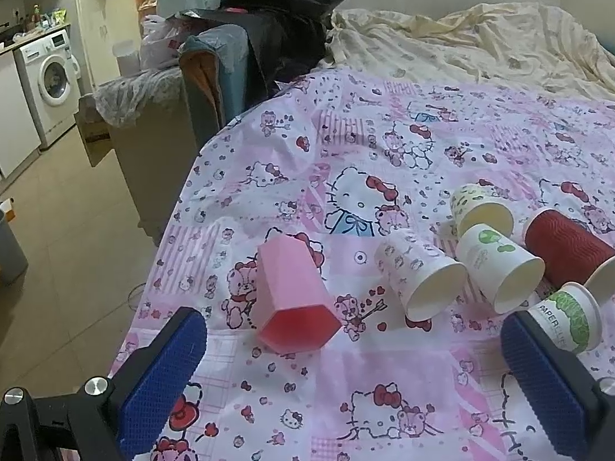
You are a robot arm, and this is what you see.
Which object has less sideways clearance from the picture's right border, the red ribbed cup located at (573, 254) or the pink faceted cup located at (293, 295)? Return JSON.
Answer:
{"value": "the red ribbed cup"}
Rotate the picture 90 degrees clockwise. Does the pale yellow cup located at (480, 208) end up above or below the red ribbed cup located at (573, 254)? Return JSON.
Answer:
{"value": "above"}
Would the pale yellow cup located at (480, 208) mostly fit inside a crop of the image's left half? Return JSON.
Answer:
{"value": "no"}
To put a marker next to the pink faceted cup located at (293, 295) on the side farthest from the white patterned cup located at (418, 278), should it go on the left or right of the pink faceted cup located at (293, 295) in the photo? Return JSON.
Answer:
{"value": "left"}
